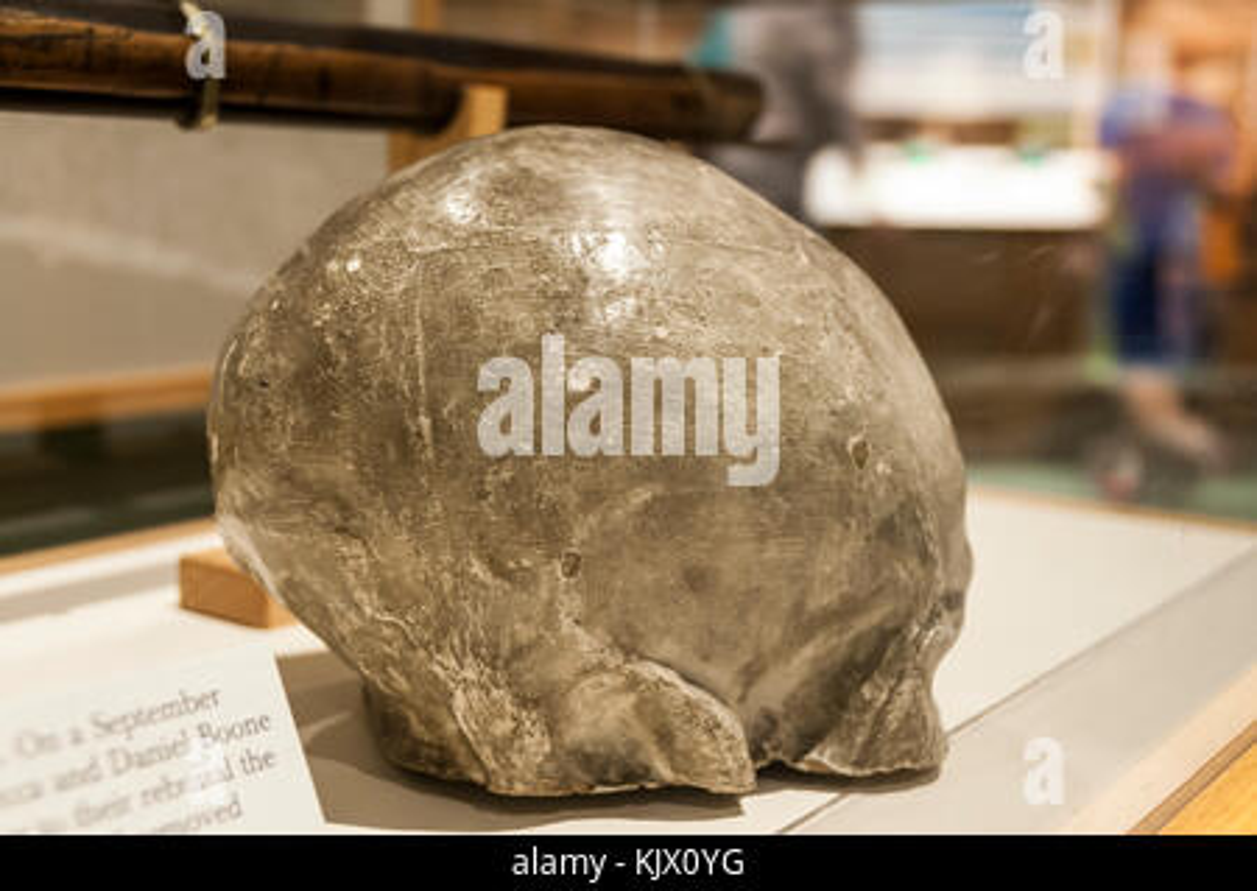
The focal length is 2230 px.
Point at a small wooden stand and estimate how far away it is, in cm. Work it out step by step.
Pixel: (227, 590)
Edges: (180, 565), (289, 624)
Apparent span = sqrt((289 - 180)^2 + (624 - 565)^2) = 124 px
Physical span ≈ 3.5 cm
Depth = focal length * physical span / apparent span = 2230 * 3.5 / 124 = 62.9 cm
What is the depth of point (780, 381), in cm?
48.7
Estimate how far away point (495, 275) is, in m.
0.483
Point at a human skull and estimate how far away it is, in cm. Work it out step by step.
Pixel: (601, 540)
Edges: (255, 300), (942, 652)
Apparent span = sqrt((942 - 255)^2 + (652 - 300)^2) = 772 px
Physical span ≈ 16.8 cm
Depth = focal length * physical span / apparent span = 2230 * 16.8 / 772 = 48.5 cm
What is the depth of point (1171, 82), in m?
0.792
